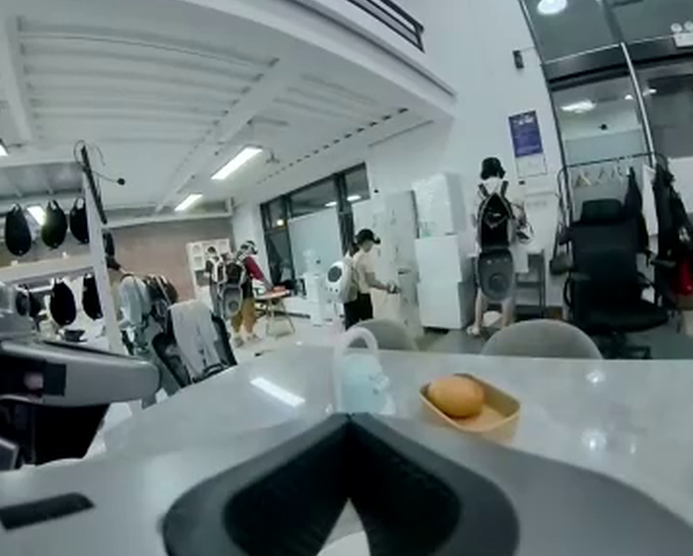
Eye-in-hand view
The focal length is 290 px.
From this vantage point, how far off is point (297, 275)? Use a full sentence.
Point (297, 275) has a depth from the camera of 5.13 metres.
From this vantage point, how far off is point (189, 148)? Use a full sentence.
Point (189, 148) has a depth from the camera of 3.25 metres.
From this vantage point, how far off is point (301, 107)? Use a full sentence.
Point (301, 107) has a depth from the camera of 2.86 metres.
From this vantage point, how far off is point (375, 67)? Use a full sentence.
Point (375, 67) has a depth from the camera of 1.98 metres.
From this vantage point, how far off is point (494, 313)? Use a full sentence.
Point (494, 313) has a depth from the camera of 2.63 metres.
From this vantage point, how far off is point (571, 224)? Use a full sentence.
Point (571, 224) has a depth from the camera of 1.72 metres.
